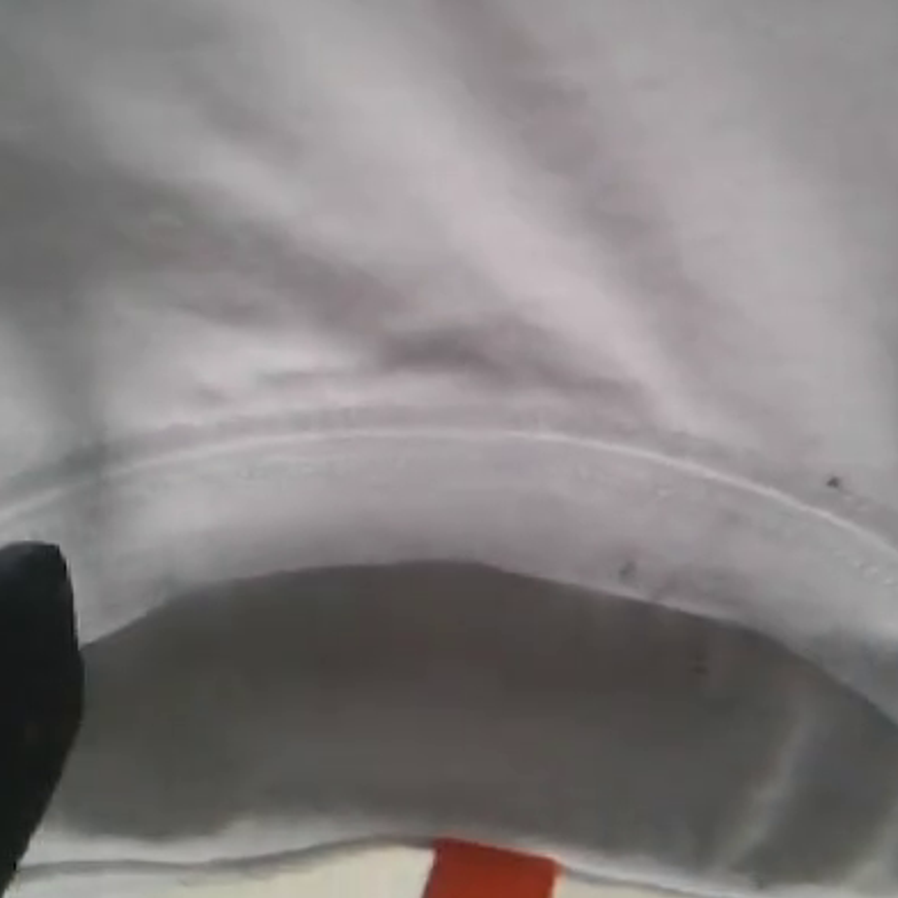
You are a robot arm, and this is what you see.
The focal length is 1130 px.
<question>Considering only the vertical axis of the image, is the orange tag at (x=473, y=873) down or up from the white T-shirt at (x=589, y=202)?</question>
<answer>down</answer>
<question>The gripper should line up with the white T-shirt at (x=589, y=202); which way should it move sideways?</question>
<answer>right</answer>
